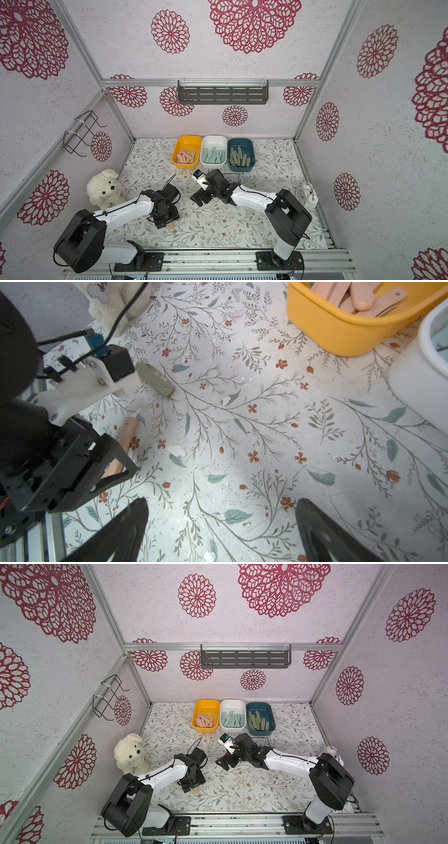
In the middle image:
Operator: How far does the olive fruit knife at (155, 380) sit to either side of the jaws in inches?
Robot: left by 5in
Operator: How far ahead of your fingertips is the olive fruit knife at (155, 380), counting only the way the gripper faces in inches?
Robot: 8in
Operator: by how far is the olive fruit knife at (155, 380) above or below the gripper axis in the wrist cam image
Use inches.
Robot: up by 1in
